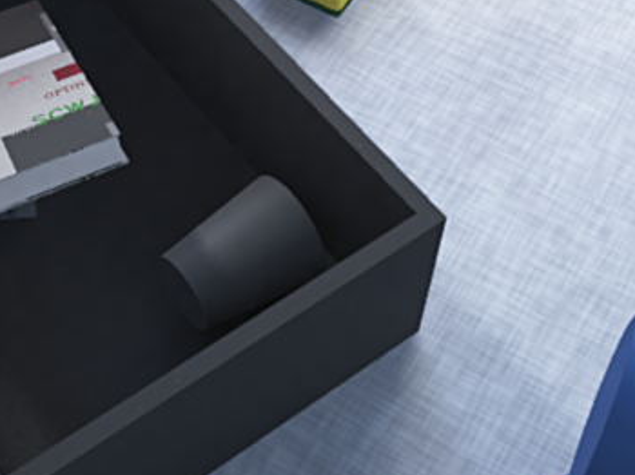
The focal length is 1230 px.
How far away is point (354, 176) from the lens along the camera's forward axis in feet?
2.164

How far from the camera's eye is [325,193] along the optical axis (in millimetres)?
702

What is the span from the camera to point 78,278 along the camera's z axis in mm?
727

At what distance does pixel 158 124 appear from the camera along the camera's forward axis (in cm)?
79.2

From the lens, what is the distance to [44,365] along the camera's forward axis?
69.5cm

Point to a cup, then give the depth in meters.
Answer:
[244, 256], 0.671 meters

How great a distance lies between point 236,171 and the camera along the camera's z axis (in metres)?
0.774

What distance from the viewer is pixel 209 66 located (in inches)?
29.43
